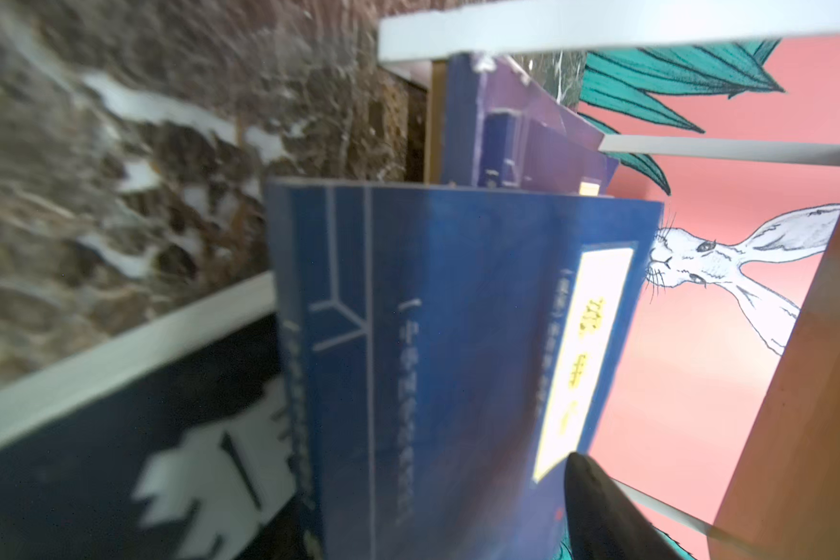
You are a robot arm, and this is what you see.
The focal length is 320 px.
1. From the tips of the fingers, how far is it to the yellow label at column 606, row 263?
About 3.2 inches
